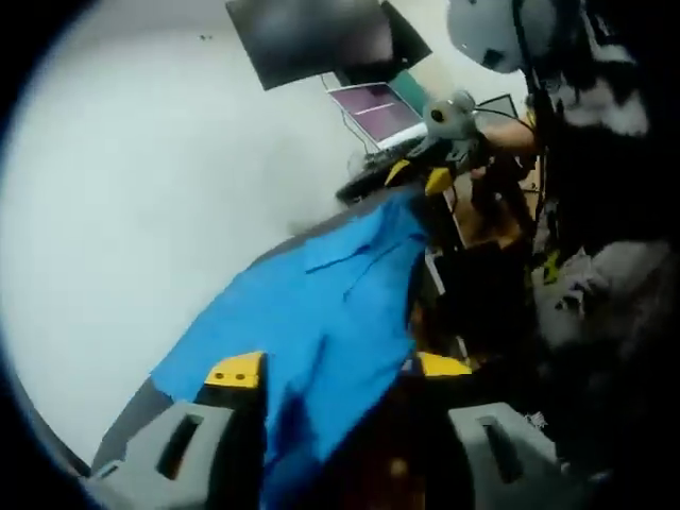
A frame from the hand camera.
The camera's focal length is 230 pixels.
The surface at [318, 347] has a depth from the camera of 16.5 cm.
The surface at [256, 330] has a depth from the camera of 26.6 cm.
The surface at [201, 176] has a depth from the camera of 73.2 cm.
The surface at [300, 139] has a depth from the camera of 128.4 cm.
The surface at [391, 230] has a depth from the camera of 29.9 cm.
